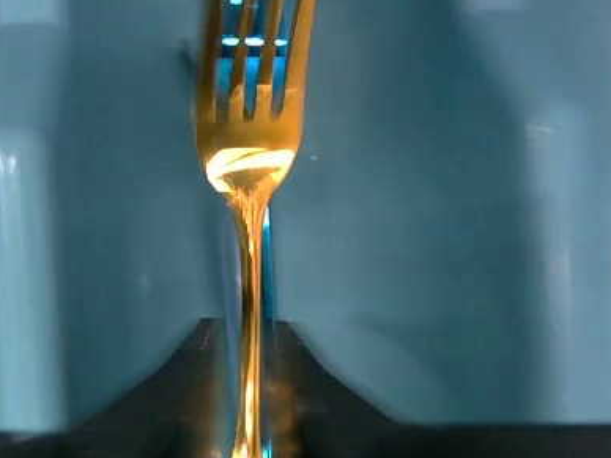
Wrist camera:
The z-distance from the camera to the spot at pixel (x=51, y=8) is 14.1 centimeters.
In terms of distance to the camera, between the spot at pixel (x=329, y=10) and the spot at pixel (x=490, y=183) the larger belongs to the spot at pixel (x=329, y=10).
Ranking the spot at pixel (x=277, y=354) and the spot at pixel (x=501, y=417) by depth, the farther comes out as the spot at pixel (x=501, y=417).
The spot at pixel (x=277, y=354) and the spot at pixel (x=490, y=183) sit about 8.0 centimeters from each other.
